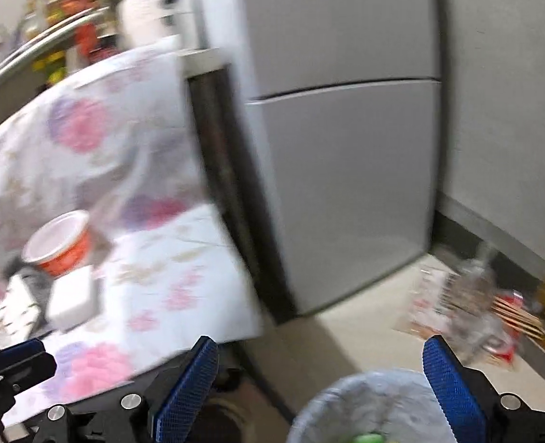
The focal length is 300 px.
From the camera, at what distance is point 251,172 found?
702mm

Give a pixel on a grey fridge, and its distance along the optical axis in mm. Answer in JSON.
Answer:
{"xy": [345, 128], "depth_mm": 601}

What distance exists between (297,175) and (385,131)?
0.802ft

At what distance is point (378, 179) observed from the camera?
698 millimetres

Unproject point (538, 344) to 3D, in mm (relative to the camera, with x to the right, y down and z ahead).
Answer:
(715, 313, 504)

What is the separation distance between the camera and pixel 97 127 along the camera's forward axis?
46.8cm

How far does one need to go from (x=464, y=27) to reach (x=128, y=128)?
2.725ft

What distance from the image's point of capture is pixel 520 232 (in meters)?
0.604

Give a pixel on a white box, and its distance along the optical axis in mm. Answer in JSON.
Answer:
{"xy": [72, 300], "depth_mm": 316}

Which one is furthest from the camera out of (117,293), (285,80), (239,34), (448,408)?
(285,80)

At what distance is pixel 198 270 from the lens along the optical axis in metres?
0.343

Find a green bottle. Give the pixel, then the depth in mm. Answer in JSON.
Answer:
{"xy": [367, 440], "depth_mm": 427}

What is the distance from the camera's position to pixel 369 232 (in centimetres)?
76.7

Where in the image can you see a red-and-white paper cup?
(60,243)

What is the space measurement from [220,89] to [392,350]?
0.768 metres

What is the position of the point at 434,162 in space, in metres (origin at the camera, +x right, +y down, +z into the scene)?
(0.457, -0.186, 0.750)

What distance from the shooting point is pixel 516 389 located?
44.0cm

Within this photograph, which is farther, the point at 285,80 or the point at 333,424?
the point at 285,80

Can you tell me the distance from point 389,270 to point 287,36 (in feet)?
2.435

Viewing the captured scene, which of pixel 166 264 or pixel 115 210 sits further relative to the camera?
pixel 115 210

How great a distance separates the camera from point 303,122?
56.3cm
